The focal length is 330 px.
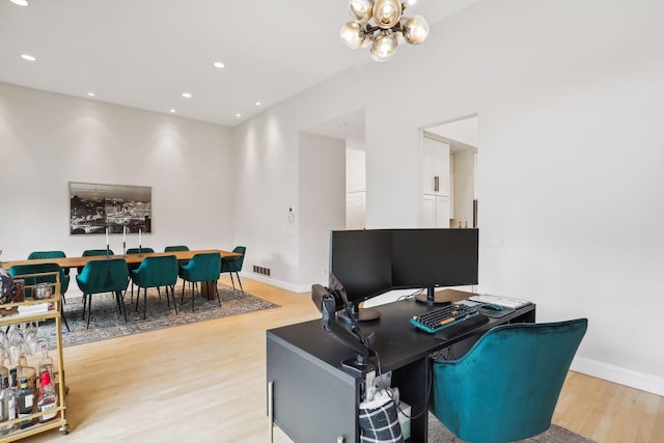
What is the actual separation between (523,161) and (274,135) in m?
4.64

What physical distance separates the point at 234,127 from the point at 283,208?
9.62 feet

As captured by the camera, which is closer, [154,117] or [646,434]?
[646,434]

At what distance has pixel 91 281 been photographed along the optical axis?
3895 mm

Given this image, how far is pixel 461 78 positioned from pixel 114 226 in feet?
21.4

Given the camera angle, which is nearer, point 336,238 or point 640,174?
point 336,238

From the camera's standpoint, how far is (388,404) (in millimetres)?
1172

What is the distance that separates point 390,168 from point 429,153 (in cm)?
53

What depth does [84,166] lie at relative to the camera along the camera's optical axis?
6031 millimetres

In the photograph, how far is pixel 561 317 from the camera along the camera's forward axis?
2801 millimetres

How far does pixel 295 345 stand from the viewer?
141cm

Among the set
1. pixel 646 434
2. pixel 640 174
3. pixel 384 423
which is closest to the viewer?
pixel 384 423

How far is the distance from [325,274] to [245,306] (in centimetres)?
186

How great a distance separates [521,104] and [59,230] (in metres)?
7.28

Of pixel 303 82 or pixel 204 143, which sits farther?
pixel 204 143

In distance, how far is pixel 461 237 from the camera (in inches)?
84.6

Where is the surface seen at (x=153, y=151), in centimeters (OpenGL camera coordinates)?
(-372, 144, -678)

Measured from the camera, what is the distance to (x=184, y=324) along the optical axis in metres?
4.13

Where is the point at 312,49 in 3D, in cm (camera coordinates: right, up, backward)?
(-25, 226, -428)

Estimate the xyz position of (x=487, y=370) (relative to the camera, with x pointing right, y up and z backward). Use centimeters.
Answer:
(61, -59, -128)

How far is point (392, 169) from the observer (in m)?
4.22

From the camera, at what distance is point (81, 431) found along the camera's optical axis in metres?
2.03

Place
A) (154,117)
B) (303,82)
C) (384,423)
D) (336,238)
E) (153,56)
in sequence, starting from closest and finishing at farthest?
1. (384,423)
2. (336,238)
3. (153,56)
4. (303,82)
5. (154,117)
